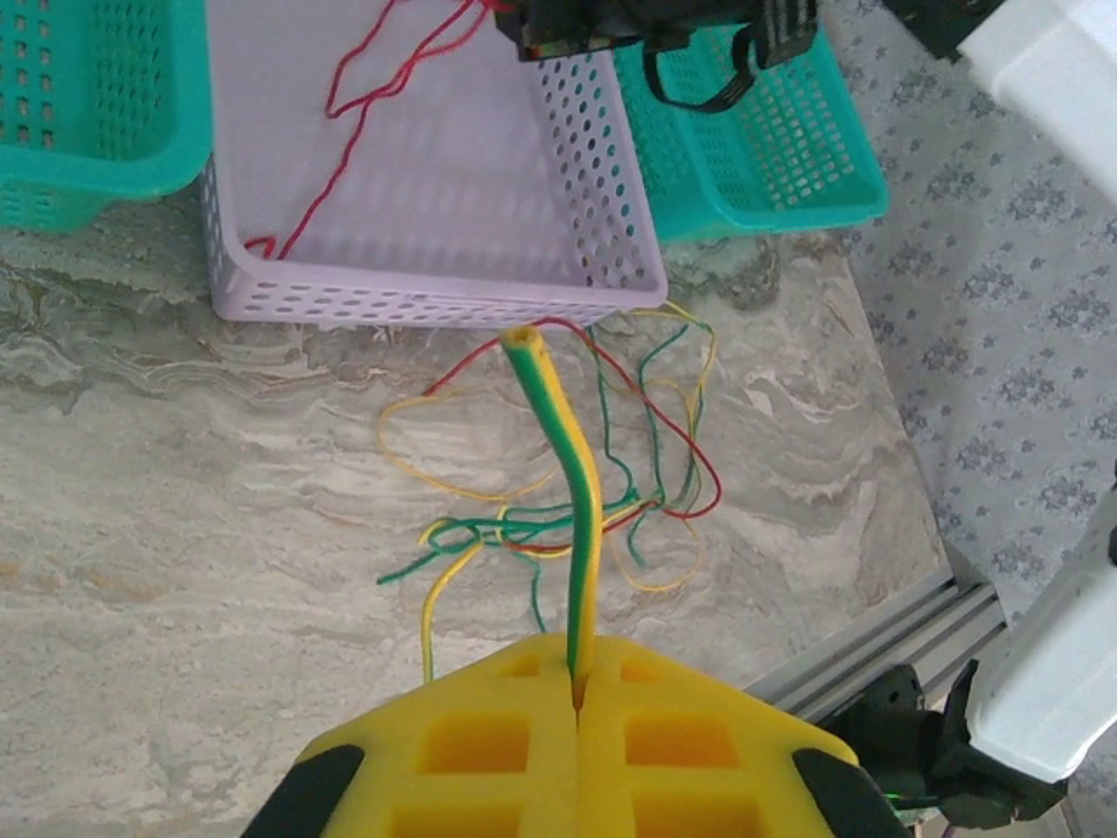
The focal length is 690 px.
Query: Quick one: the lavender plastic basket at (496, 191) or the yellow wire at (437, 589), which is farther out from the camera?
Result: The lavender plastic basket
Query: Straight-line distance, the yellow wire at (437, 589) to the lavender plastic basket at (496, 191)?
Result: 27.0 centimeters
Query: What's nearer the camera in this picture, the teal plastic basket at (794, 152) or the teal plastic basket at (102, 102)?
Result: The teal plastic basket at (102, 102)
